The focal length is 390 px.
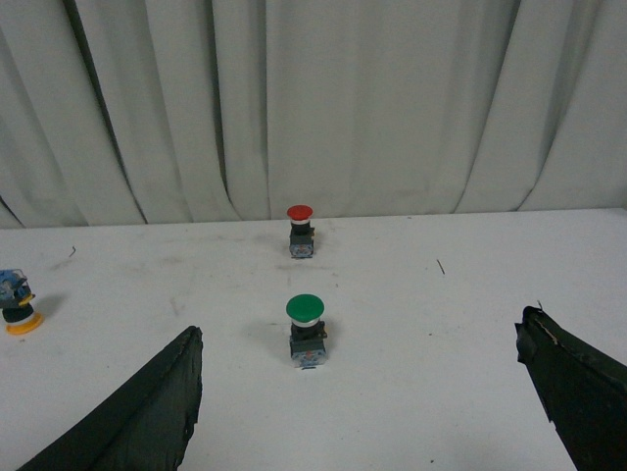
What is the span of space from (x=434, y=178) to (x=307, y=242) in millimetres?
249

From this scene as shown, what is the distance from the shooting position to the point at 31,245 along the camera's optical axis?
2.178ft

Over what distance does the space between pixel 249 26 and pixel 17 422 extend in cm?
52.2

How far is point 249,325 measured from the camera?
1.565 ft

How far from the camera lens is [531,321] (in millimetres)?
95

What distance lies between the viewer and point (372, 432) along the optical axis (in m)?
0.353

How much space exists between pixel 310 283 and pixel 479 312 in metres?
0.223

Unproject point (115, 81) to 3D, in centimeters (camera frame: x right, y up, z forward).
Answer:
(-28.6, 22.7, 55.5)

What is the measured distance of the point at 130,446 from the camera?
68mm

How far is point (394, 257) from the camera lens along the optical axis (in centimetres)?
59.4

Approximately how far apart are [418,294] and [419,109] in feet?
0.915

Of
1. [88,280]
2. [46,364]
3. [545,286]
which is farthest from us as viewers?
[88,280]

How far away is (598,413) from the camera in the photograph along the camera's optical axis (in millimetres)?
76

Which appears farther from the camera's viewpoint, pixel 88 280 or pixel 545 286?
pixel 88 280

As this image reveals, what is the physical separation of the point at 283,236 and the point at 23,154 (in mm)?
445

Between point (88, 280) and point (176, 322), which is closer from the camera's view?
point (176, 322)

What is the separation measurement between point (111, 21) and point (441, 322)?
581 mm

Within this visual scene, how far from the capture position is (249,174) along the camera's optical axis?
0.643m

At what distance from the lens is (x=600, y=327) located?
1.501 feet

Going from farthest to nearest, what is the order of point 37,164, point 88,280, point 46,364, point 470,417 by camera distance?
point 37,164, point 88,280, point 46,364, point 470,417

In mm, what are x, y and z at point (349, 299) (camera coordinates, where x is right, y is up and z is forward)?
(46, -78, 513)

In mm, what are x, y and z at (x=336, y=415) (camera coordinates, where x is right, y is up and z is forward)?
(21, -166, 369)

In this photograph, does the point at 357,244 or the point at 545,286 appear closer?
the point at 545,286
